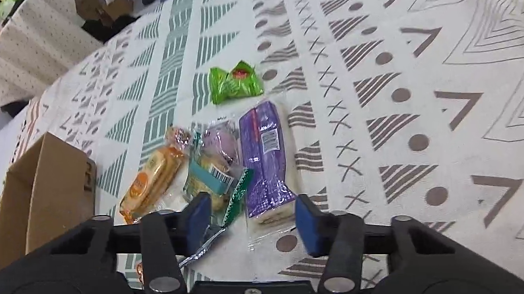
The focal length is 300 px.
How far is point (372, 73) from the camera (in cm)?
25.9
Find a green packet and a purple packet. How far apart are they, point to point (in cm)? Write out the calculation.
Green packet: at (241, 82), depth ≈ 32.1 cm
Purple packet: at (261, 128), depth ≈ 25.9 cm
Gap in the image plane ≈ 5.4 cm
Depth gap = 32.1 − 25.9 = 6.2 cm
Straight-line distance = √(gap in the image plane² + depth gap²) = √(5.4² + 6.2²) = 8.2 cm
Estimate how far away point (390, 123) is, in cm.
22.6
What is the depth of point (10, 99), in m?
0.83
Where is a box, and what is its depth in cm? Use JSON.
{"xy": [48, 189], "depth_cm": 29.0}
